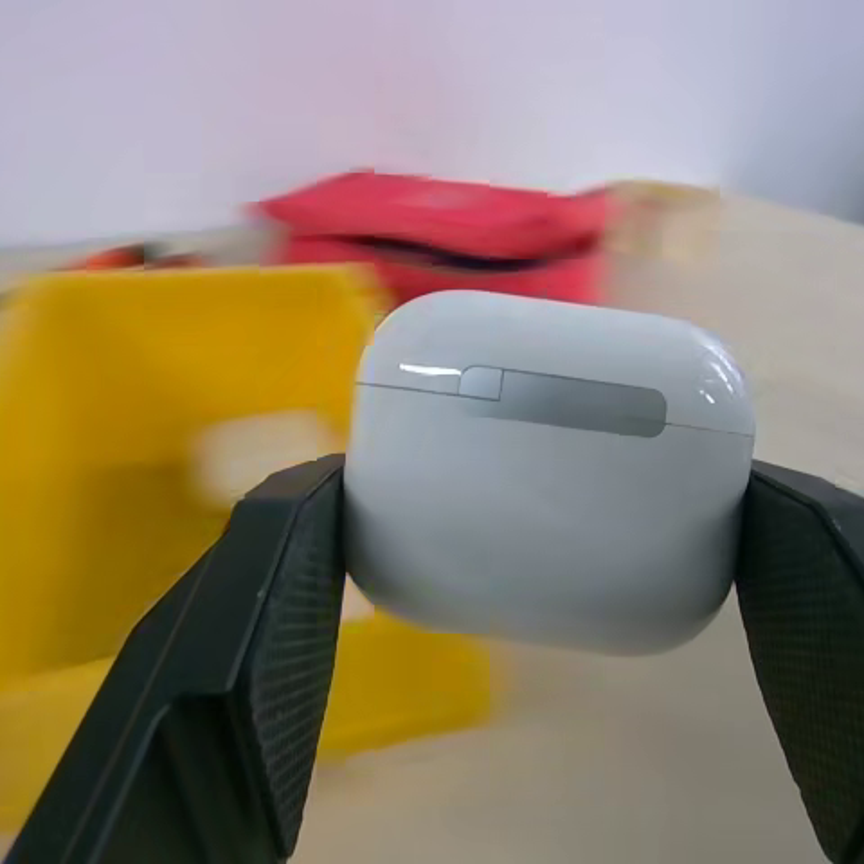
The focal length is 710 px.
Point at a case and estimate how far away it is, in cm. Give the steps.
Position in the image: (544, 470)
Opposite edges: (350, 446), (743, 498)
Size in the image = sqrt((743 - 350)**2 + (498 - 446)**2) = 396 px
Physical size ~ 4.9 cm
Distance from the camera = focal length * physical size / size in the image = 710 * 4.9 / 396 = 8.8 cm
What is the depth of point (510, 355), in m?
0.086
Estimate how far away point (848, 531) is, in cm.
7.1
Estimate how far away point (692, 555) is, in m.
0.086
